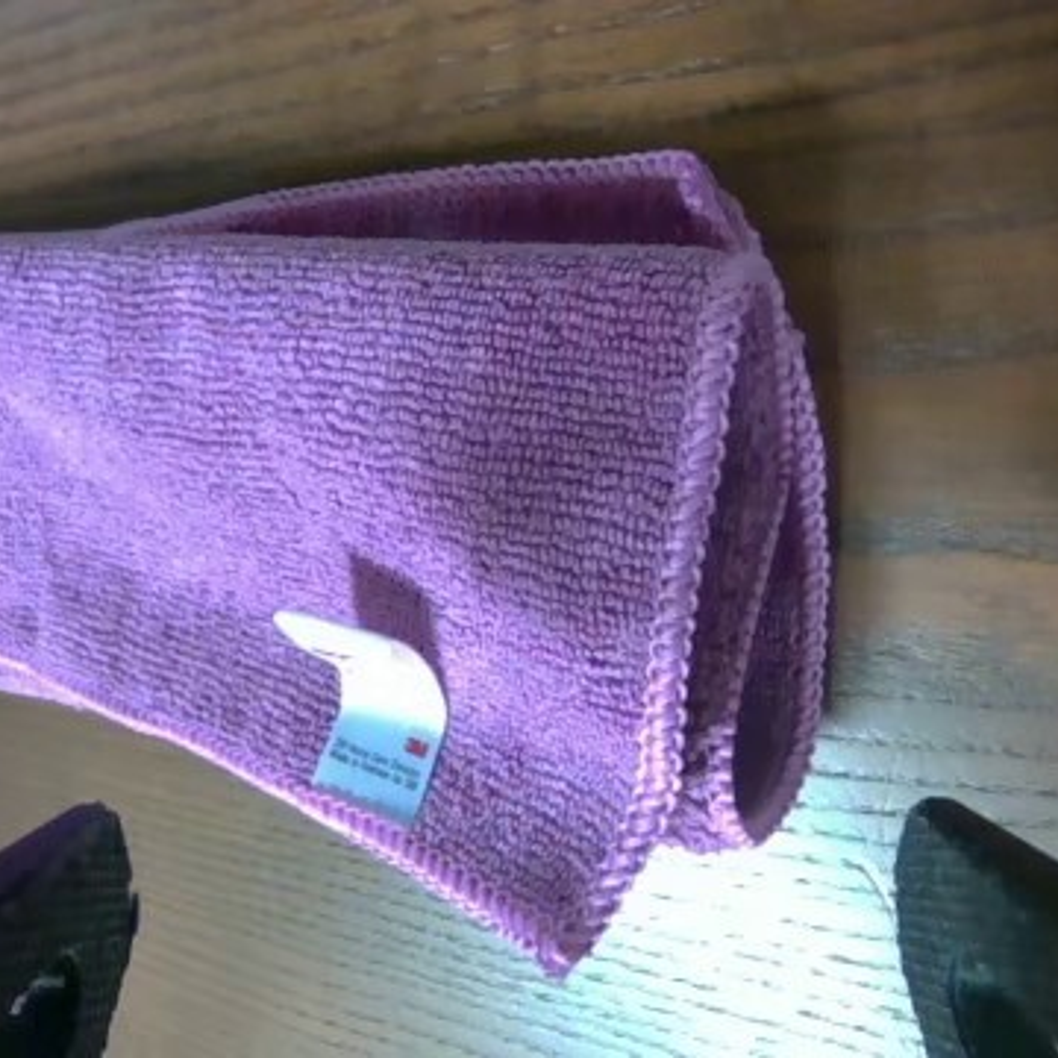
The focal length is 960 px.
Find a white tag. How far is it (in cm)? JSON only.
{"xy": [374, 768], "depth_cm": 14.3}
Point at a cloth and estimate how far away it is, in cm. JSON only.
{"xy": [407, 407], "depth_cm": 12.4}
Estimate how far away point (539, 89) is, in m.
0.15
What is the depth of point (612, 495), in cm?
11.0
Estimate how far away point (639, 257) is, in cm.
11.1
